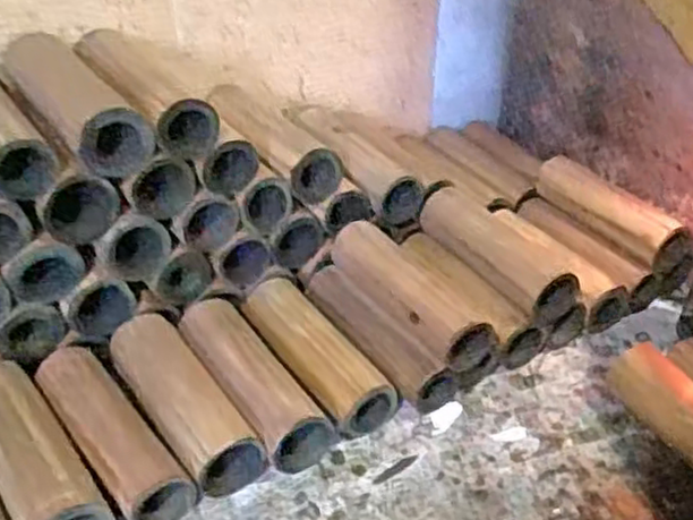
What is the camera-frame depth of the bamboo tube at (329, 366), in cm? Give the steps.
Edge pixels: (261, 282), (380, 426)
True span parallel to the image plane: about 16.6 cm
Span in the image = sqrt((380 - 261)^2 + (426 - 282)^2) = 187 px
Focal length: about 800 px
Depth = focal length * true span / span in the image = 800 * 16.6 / 187 = 71.0 cm
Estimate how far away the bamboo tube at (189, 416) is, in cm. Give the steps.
Edge pixels: (123, 324), (246, 485)
True span parallel to the image plane: about 16.3 cm
Span in the image = sqrt((246 - 123)^2 + (485 - 324)^2) = 203 px
Depth = focal length * true span / span in the image = 800 * 16.3 / 203 = 64.2 cm
